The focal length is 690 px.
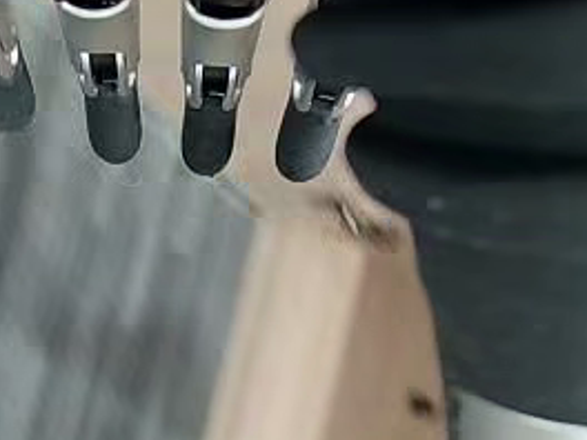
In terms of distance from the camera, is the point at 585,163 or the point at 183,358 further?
the point at 183,358

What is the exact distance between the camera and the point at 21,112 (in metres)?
0.166

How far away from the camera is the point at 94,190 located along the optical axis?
0.677 m

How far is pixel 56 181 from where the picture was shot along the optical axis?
25.69 inches

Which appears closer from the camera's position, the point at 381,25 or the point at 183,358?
the point at 381,25

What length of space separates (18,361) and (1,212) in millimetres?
143

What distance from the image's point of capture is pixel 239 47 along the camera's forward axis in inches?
6.09

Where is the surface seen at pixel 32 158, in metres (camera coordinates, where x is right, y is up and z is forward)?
(-0.245, 0.060, 0.639)

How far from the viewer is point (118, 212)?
692 mm

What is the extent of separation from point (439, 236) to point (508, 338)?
0.011 m

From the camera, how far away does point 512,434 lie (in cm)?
7.4

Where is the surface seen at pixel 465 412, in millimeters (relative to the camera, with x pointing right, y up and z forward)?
(18, -21, 79)

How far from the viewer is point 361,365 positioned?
2.547 ft

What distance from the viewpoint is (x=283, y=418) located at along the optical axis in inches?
28.12

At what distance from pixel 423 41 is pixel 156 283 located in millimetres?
677

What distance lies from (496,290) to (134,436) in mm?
687

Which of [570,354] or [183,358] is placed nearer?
[570,354]

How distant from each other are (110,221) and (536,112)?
2.155ft

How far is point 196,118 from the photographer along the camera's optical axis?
18.5 centimetres

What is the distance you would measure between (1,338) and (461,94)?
2.069 feet

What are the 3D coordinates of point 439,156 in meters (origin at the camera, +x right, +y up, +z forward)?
(0.012, 0.005, 0.067)
